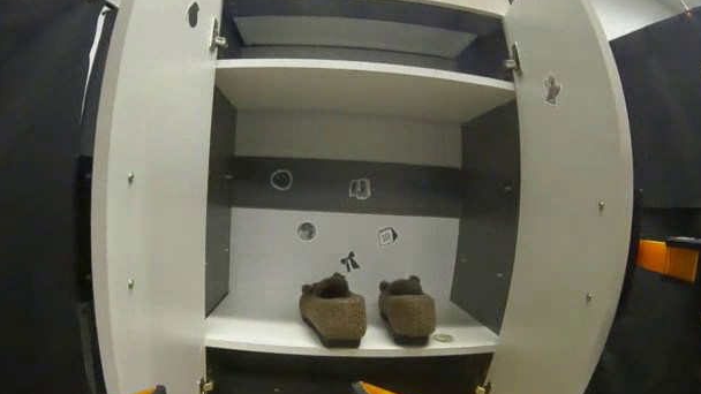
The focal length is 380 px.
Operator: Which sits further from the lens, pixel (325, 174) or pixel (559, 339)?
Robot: pixel (325, 174)
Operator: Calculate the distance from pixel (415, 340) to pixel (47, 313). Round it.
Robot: 93 cm
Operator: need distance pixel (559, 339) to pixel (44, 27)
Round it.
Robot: 127 cm
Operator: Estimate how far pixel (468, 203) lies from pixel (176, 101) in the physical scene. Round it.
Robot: 57 cm
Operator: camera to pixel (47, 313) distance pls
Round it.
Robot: 69 cm
